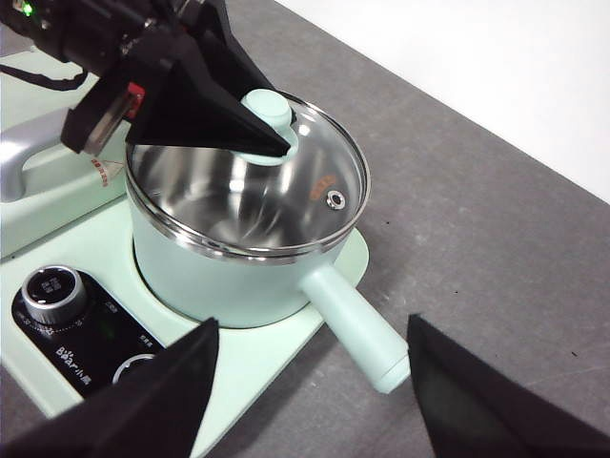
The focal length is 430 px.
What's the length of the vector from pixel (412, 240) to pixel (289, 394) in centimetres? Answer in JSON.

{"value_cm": 22.2}

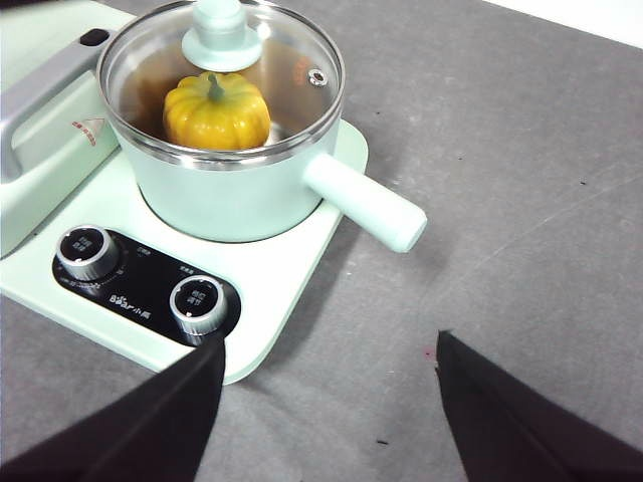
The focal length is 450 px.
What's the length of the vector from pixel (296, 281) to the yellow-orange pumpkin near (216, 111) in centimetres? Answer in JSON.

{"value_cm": 13.7}

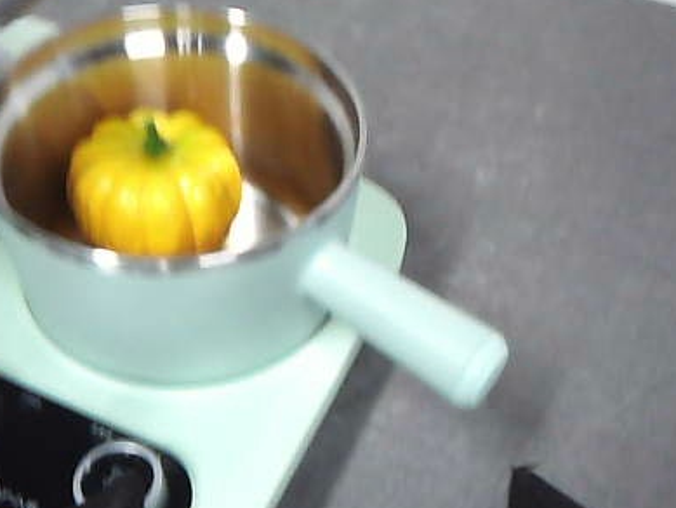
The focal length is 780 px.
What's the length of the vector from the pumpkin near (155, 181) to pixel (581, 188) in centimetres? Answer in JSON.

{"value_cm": 29.8}

